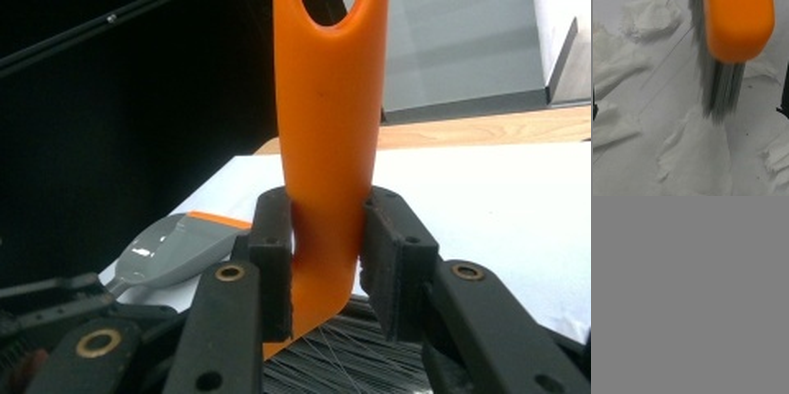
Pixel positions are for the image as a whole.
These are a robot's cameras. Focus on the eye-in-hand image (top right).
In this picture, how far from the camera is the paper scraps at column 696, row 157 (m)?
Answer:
0.178m
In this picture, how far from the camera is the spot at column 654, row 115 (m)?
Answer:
0.194m
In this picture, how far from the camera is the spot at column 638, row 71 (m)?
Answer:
0.212m
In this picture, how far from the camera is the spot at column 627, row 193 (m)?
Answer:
0.166m
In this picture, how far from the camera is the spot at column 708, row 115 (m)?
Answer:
0.189m
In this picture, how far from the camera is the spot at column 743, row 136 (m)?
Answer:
0.189m
